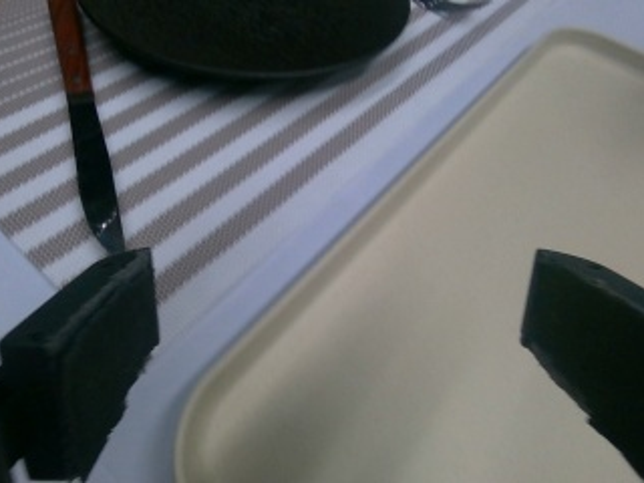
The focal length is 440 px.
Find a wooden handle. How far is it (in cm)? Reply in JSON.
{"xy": [77, 57], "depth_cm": 23.9}
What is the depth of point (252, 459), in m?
0.141
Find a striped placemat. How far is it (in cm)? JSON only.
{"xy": [238, 155], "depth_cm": 21.9}
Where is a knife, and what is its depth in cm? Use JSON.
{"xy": [95, 182], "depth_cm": 19.4}
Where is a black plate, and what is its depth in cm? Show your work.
Pixel: (250, 39)
Edge pixels: (113, 39), (393, 39)
Span in pixels = 393 − 113 = 280 px
Real span ≈ 15.6 cm
Depth = focal length × real span / span in pixels = 440 × 15.6 / 280 = 24.5 cm
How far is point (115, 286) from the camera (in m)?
0.078
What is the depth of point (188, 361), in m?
0.158
